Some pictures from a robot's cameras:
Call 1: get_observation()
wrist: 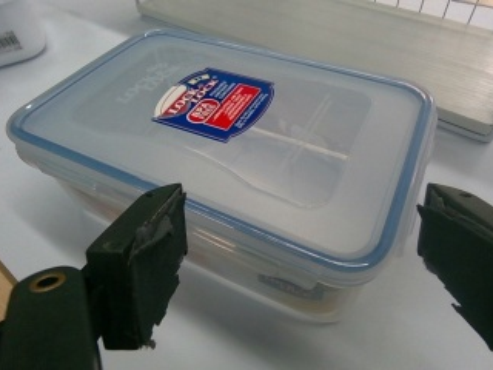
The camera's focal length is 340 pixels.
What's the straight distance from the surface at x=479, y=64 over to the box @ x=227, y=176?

around 0.266 m

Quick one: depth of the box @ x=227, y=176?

around 0.143 m

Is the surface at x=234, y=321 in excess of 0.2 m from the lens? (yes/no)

no

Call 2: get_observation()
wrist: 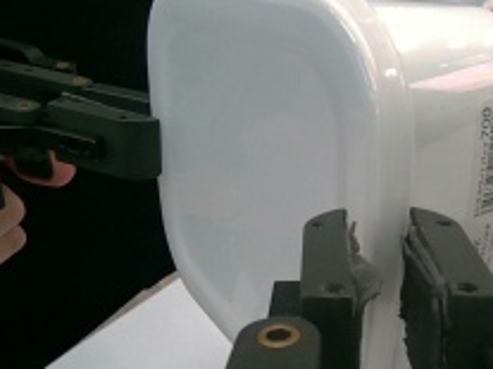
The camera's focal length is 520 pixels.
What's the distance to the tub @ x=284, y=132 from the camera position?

around 0.147 m

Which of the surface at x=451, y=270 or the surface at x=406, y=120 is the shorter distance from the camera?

the surface at x=451, y=270

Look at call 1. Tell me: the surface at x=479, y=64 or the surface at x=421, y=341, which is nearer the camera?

the surface at x=421, y=341

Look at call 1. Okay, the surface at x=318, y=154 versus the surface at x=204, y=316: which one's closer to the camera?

the surface at x=318, y=154

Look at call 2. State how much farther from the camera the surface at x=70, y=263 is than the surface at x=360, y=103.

around 1.255 m

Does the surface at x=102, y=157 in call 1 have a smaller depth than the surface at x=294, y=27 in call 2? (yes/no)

no

